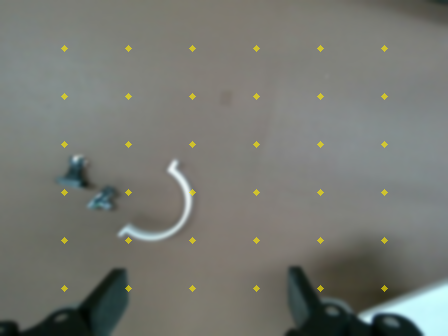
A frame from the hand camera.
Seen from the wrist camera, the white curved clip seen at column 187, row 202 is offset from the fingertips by 70 mm to the left.
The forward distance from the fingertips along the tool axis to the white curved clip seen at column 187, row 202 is 399 mm.
